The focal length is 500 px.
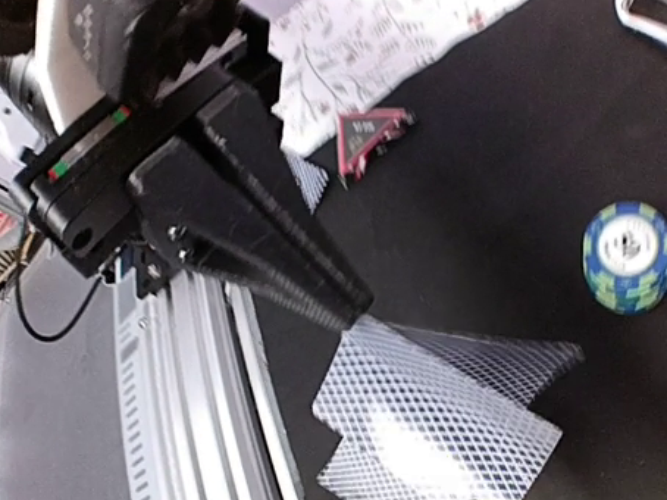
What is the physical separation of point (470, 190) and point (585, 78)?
4.03 inches

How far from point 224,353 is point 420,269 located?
0.525ft

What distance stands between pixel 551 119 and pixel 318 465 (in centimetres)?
24.0

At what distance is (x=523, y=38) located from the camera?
1.015ft

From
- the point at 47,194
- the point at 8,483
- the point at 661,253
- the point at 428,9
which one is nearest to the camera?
the point at 47,194

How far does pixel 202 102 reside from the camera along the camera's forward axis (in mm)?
135

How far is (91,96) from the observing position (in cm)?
12.7

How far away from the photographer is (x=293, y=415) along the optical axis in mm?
285

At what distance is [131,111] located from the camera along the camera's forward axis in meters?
0.13

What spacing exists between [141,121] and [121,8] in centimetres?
4.9

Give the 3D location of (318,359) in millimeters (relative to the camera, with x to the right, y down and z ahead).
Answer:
(-10, 65, 292)

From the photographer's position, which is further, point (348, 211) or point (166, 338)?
point (166, 338)

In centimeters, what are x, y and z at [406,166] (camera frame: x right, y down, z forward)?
(4.7, -5.4, 32.0)

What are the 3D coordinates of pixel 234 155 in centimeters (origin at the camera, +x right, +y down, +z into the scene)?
(-2.8, -2.6, 13.6)

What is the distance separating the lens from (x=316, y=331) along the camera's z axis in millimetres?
303

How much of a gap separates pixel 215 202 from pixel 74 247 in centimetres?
4.6

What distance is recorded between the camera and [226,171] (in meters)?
0.14

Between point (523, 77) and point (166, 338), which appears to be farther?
point (166, 338)

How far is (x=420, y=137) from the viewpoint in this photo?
1.061ft

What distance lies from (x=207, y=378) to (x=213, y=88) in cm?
25.8

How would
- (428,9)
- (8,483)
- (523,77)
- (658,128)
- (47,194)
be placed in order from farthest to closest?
(8,483) > (428,9) > (523,77) > (658,128) > (47,194)

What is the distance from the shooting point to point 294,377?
297 mm

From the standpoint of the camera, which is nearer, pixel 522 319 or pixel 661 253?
pixel 661 253
